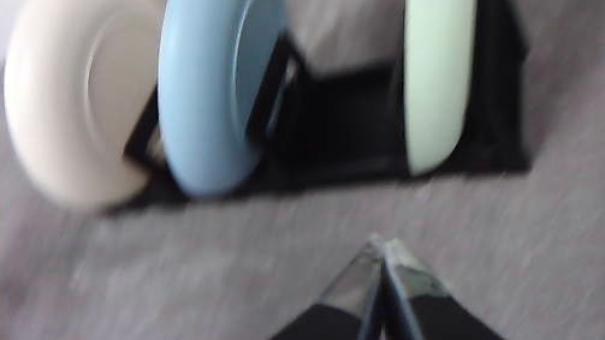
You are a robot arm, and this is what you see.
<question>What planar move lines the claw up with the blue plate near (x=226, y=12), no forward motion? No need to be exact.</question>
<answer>9cm to the left; 3cm up.</answer>
